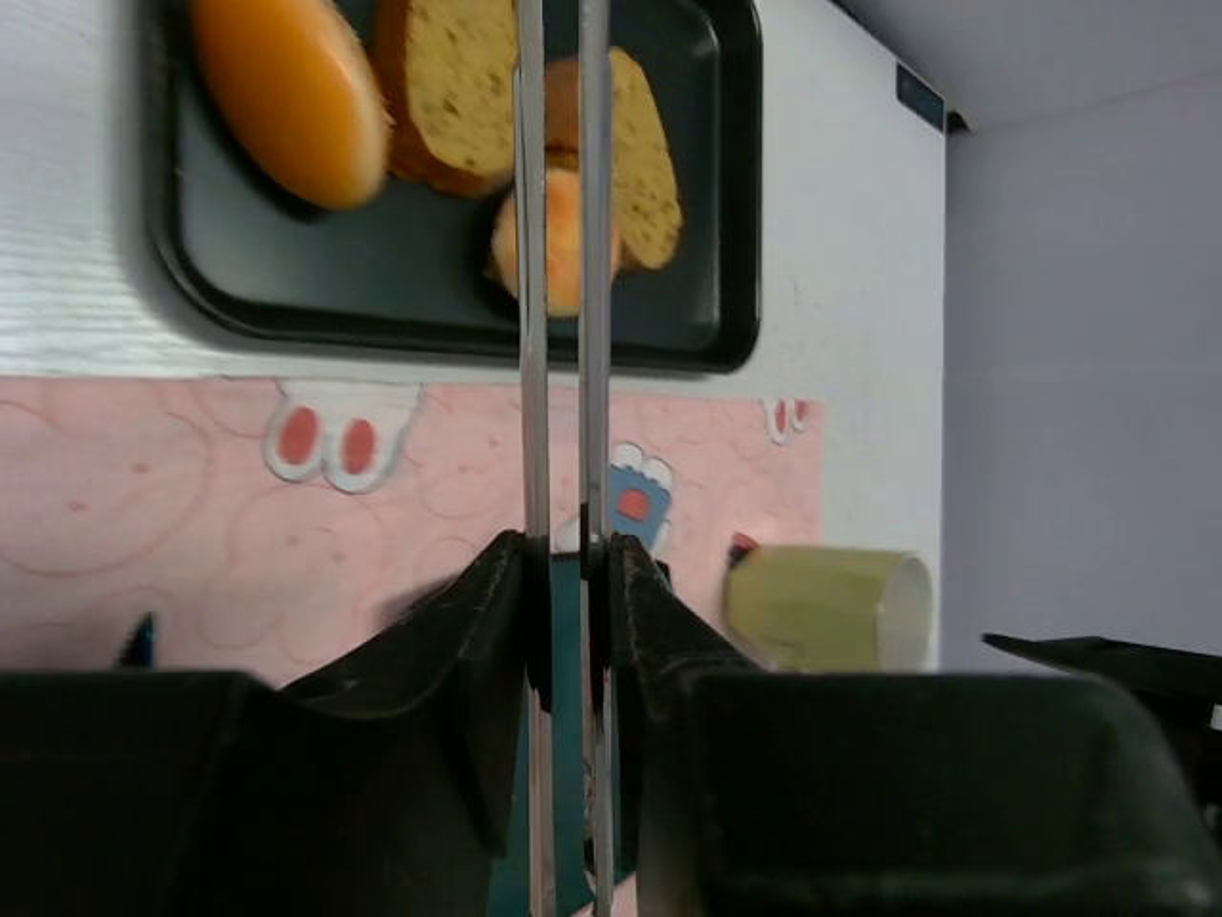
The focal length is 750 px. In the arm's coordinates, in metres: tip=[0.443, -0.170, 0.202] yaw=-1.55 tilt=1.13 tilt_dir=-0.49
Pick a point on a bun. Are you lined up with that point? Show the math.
Bun: pixel (562, 182)
Where the gripper would land if it went straight down: (229, 519)
Gap right in the image ≈ 0.129 m
Gap up in the image ≈ 0.152 m
Image right, in the arm's axes = (cos(yaw), sin(yaw)) = (cos(-1.55), sin(-1.55)) = (0.021, -1.000)
Image up, in the arm's axes = (-sin(yaw), cos(yaw)) = (1.000, 0.021)
Move = gap right × image right + gap up × image up = 0.129 × (0.021, -1.000) + 0.152 × (1.000, 0.021) = (0.155, -0.126) m
Target = tip + move = (0.443, -0.170) + (0.155, -0.126) = (0.598, -0.296) m
Distance to move = √(0.155² + (-0.126)²) = 0.200 m
Lined up (within 0.02 m)? 0.200 ≥ 0.02, so no
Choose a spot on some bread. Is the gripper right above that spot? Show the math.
Bread: pixel (287, 71)
Where the gripper would land if it went straight down: (229, 519)
Gap right in the image ≈ -0.003 m
Gap up in the image ≈ 0.147 m
Image right, in the arm's axes = (cos(yaw), sin(yaw)) = (cos(-1.55), sin(-1.55)) = (0.021, -1.000)
Image up, in the arm's axes = (-sin(yaw), cos(yaw)) = (1.000, 0.021)
Move = gap right × image right + gap up × image up = -0.003 × (0.021, -1.000) + 0.147 × (1.000, 0.021) = (0.147, 0.006) m
Target = tip + move = (0.443, -0.170) + (0.147, 0.006) = (0.590, -0.164) m
Distance to move = √(0.147² + 0.006²) = 0.147 m
Lined up (within 0.02 m)? 0.147 ≥ 0.02, so no
